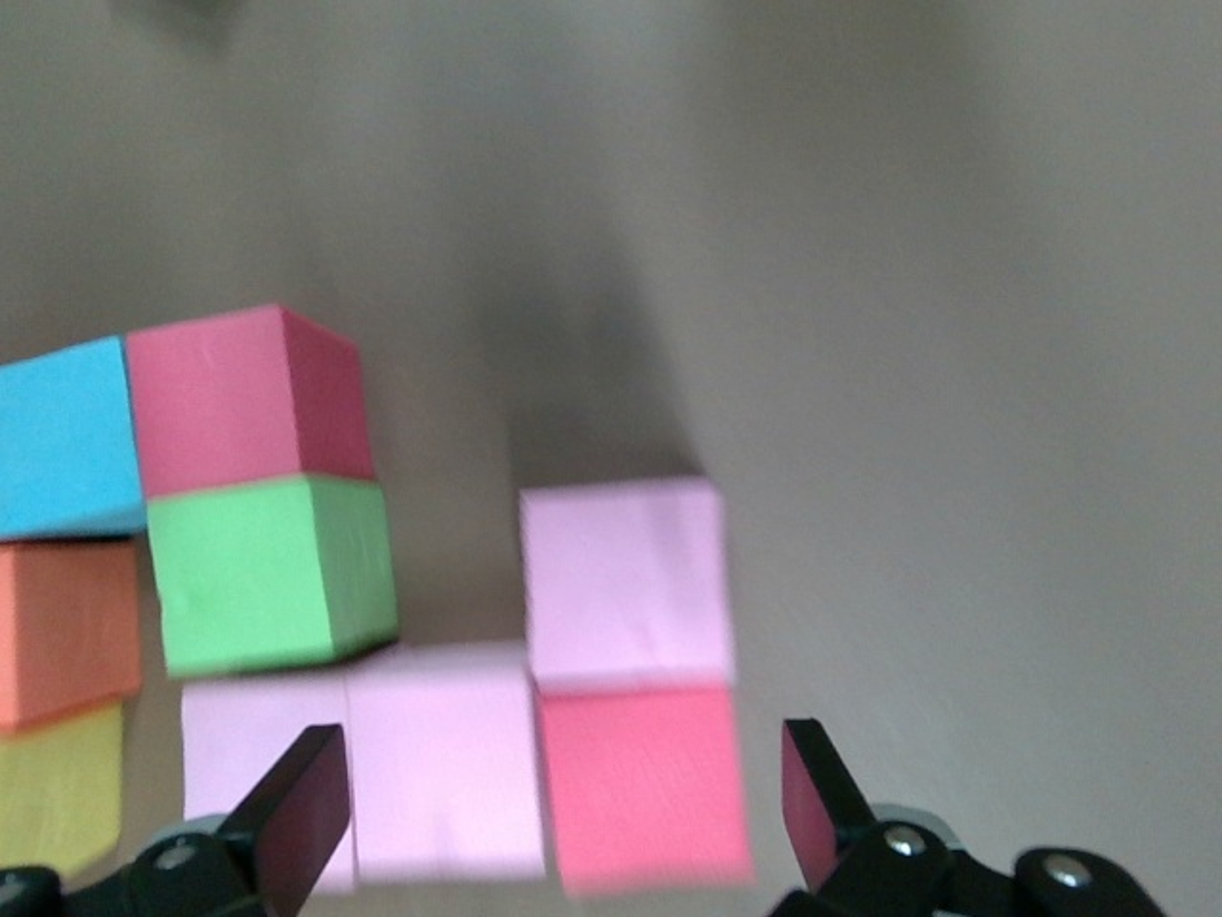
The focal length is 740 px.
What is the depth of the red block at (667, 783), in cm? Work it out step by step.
Actual size ≈ 6.0 cm
Edge pixels: (548, 797), (740, 775)
Apparent size = sqrt((740 - 548)^2 + (797 - 775)^2) = 193 px
Depth = focal length * actual size / apparent size = 740 * 6.0 / 193 = 23.0 cm
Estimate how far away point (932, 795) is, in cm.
27.6
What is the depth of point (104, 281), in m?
0.324
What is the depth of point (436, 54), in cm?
31.7
